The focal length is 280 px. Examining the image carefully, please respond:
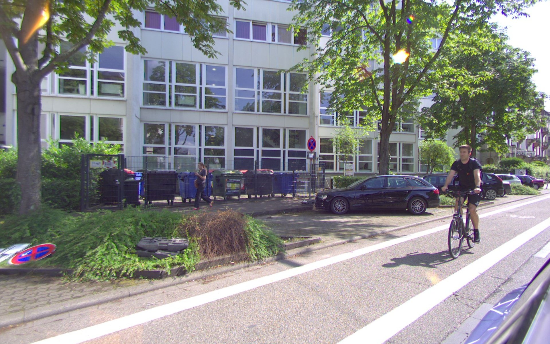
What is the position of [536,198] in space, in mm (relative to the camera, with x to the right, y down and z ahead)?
(16026, 1721, 17210)

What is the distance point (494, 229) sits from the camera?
756 cm

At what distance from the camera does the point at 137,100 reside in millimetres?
16444

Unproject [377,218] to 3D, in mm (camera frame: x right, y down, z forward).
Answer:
(3407, 1541, 9112)

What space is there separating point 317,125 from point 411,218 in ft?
49.7

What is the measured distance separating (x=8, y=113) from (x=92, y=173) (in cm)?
786

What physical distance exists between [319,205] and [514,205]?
9.80 m

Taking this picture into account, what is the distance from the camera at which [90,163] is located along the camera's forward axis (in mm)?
9512

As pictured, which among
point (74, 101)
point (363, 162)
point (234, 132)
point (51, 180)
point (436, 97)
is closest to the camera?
point (51, 180)

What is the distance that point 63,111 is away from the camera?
14.6 meters

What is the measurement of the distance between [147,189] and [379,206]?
859 centimetres

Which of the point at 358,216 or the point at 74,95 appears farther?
the point at 74,95

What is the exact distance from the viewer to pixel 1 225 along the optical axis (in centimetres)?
501

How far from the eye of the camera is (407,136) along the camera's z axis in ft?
88.9

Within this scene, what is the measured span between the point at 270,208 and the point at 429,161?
2446cm

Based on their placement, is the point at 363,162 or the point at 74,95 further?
the point at 363,162

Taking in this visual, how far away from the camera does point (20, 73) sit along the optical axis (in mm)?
5303

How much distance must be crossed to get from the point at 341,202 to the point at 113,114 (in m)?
12.6

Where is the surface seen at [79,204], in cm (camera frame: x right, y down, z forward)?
(-643, 116, 952)

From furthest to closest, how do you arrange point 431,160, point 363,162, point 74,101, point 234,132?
point 431,160 → point 363,162 → point 234,132 → point 74,101

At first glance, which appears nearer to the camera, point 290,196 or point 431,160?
point 290,196

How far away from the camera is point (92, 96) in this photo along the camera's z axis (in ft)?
49.0

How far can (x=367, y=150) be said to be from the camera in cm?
2595
